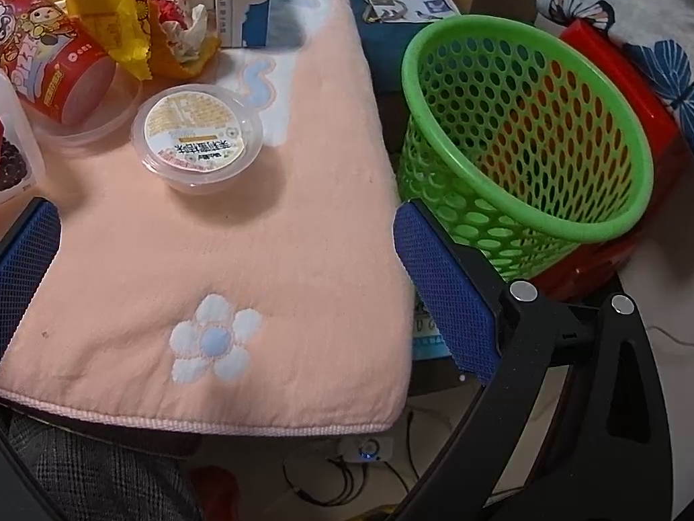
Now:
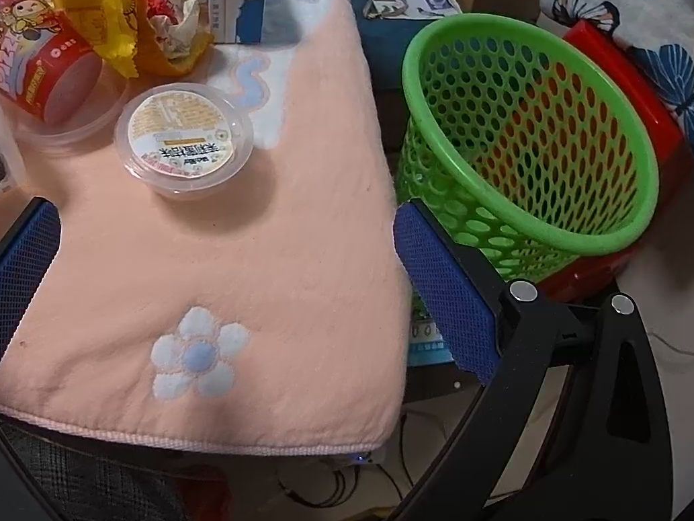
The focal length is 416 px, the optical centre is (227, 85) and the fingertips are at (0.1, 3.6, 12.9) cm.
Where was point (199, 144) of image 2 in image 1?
[211, 141]
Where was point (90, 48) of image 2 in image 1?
[105, 52]
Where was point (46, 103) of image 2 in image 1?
[63, 105]
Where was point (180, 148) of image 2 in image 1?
[194, 145]
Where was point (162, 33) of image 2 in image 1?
[173, 38]
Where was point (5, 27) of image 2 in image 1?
[23, 33]
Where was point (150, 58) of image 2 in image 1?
[162, 62]
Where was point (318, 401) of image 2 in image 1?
[328, 382]
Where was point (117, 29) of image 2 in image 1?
[131, 34]
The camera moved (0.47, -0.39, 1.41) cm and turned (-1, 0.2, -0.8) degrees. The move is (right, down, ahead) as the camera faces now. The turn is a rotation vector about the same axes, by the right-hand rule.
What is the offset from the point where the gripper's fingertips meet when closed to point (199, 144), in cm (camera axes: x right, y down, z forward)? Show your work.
In image 1: (211, 141)
Lens distortion: small
Without the rotation = (211, 141) rotated by (1, -0.2, 0.8) degrees = (209, 133)
Parallax in y = 133 − 144 = -11 px
Pixels from centre = 133 − 85 = 48 px
Depth = (focal length × move down − pixels from centre × move ahead) / parallax = (416 × (-0.39) − 48 × 1.41) / (-11) = (-162.24 − 67.68) / (-11) = -229.92 / (-11) = 20.9 cm
Right of the camera = (x − centre x) × depth / focal length = (199 − 227) × 20.9 / 416 = -1.4 cm
Down from the camera = (y − centre y) × depth / focal length = (144 − 85) × 20.9 / 416 = 3.0 cm
Offset = (right, down, depth) − fingertips = (-1.4, 3.0, 20.9) − (0.1, 3.6, 12.9) = (-1.5, -0.6, 8.0) cm
Is that point where the fingertips would close? no
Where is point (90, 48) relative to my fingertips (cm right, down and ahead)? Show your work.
In image 1: (105, 52)
Lens distortion: too large to triangulate
Depth ≈ 23.8 cm
Right of the camera ≈ -8.2 cm
Down from the camera ≈ -2.2 cm
Offset = (right, down, depth) − fingertips = (-8.2, -2.2, 23.8) − (0.1, 3.6, 12.9) = (-8.3, -5.8, 10.9) cm
Is that point where the fingertips would close? no
